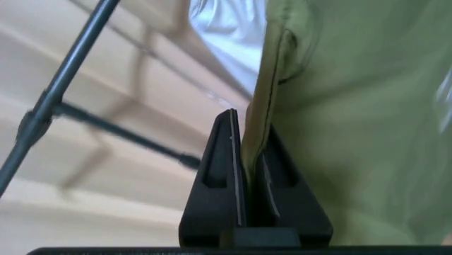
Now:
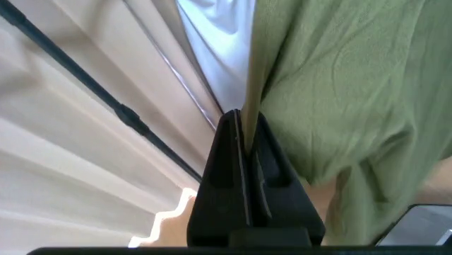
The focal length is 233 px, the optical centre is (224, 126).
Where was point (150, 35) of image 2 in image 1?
[186, 78]
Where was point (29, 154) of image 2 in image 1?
[120, 214]
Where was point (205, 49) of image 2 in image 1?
[241, 70]
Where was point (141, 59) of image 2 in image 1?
[185, 102]
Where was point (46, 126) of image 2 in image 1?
[126, 187]
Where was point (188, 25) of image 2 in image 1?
[218, 54]
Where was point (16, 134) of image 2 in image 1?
[106, 201]
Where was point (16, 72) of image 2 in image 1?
[92, 150]
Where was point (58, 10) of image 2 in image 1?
[108, 88]
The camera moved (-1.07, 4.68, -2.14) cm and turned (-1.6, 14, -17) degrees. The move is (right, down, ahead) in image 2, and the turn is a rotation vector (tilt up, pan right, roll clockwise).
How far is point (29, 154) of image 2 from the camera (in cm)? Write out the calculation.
Same point in image 1: (120, 214)
Lens distortion: small
Corrected for the turn = (120, 214) rotated by (1.6, -14, 17) degrees = (18, 172)
Disparity in y = 172 - 154 = 18 px
Pixels from centre = 172 - 126 = 46 px
Depth = (focal length * move down - pixels from centre * move ahead) / disparity = (233 * 4.68 - 46 * (-2.14)) / 18 = (1090.44 - (-98.44)) / 18 = 1188.88 / 18 = 66.0 cm
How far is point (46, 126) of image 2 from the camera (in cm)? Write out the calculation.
Same point in image 1: (126, 187)
Lens distortion: small
Corrected for the turn = (126, 187) rotated by (1.6, -14, 17) degrees = (35, 144)
Disparity in y = 144 - 126 = 18 px
Pixels from centre = 144 - 126 = 18 px
Depth = (focal length * move down - pixels from centre * move ahead) / disparity = (233 * 4.68 - 18 * (-2.14)) / 18 = (1090.44 - (-38.52)) / 18 = 1128.96 / 18 = 62.7 cm
